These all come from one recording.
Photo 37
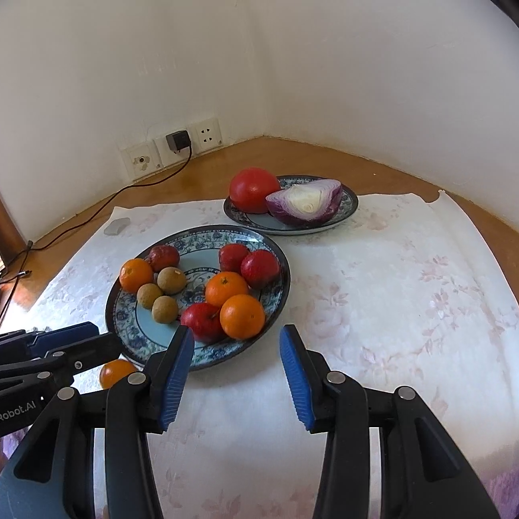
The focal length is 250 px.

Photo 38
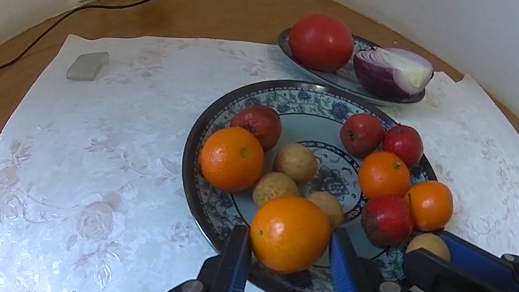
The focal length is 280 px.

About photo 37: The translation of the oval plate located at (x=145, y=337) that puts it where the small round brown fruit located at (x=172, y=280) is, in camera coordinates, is 2.0 cm to the right, 4.9 cm up and 2.1 cm forward.
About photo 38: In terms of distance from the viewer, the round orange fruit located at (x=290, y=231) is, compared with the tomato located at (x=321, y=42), closer.
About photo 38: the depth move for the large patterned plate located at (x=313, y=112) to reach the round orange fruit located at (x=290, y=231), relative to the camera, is closer
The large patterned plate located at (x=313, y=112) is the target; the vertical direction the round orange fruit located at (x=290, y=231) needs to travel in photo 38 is up.
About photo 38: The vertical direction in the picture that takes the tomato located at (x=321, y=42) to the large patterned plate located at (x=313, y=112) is down.
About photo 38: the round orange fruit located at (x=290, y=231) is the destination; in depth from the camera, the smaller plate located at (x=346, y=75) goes closer
